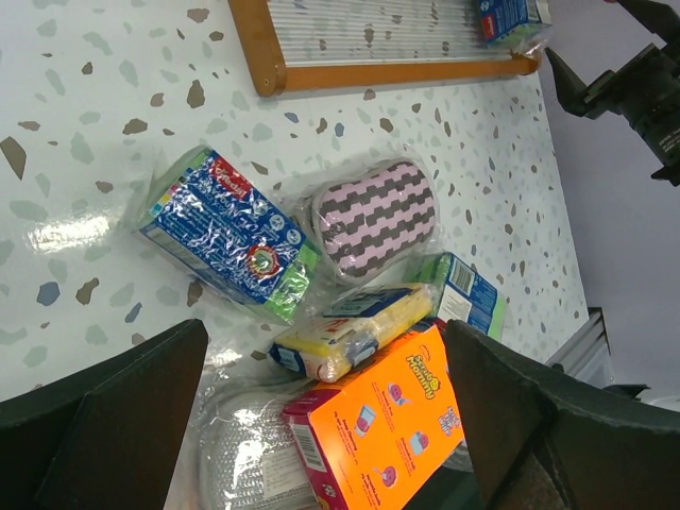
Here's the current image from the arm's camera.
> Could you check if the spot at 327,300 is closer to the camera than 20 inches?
Yep
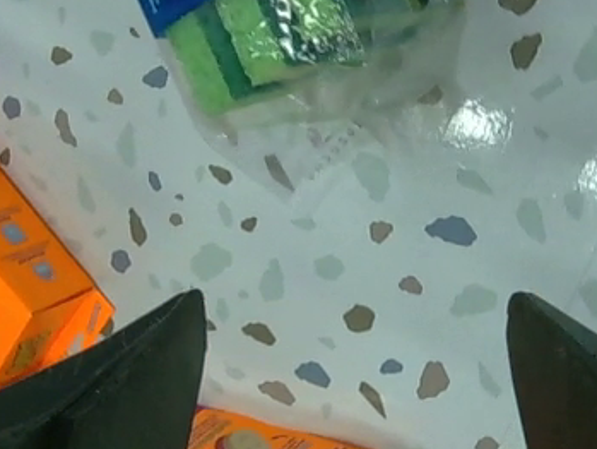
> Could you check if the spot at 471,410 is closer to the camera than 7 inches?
Nope
